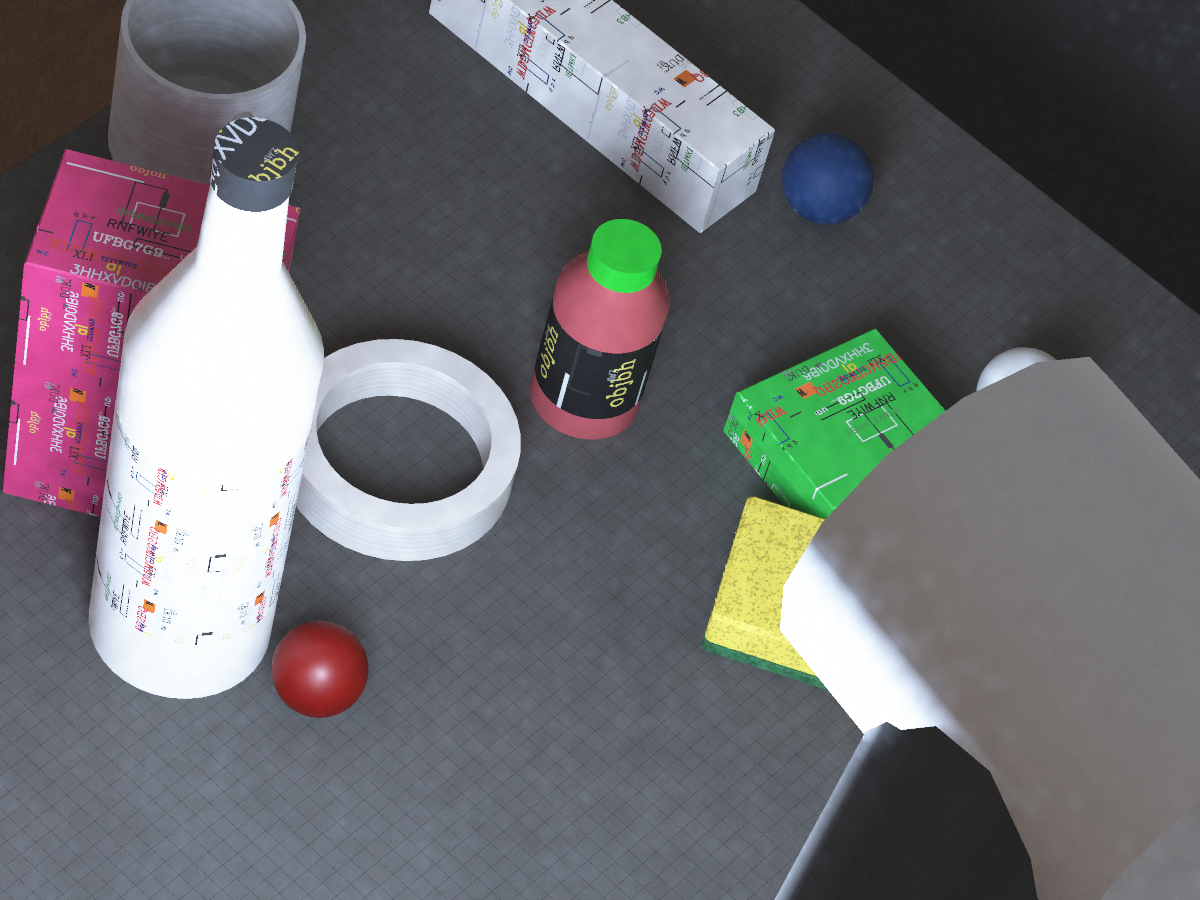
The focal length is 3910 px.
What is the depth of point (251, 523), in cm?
151.6
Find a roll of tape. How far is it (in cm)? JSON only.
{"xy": [441, 390], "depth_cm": 170.9}
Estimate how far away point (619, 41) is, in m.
1.808
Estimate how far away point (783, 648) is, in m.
1.649
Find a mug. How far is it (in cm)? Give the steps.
Pixel: (205, 63)
Edges: (115, 77), (296, 97)
Apparent span = sqrt((296 - 115)^2 + (97 - 77)^2) = 182 px
True span ≈ 8.0 cm
Depth = focal length * true span / apparent span = 3910 * 8.0 / 182 = 171.9 cm
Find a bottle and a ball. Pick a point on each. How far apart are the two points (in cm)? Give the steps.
Bottle: pixel (209, 439), depth ≈ 146.5 cm
Ball: pixel (320, 669), depth ≈ 158.2 cm
Gap across the image ≈ 9.9 cm
Depth gap = 158.2 - 146.5 = 11.7 cm
Total distance = sqrt(gap across the image^2 + depth gap^2) = sqrt(9.9^2 + 11.7^2) = 15.3 cm
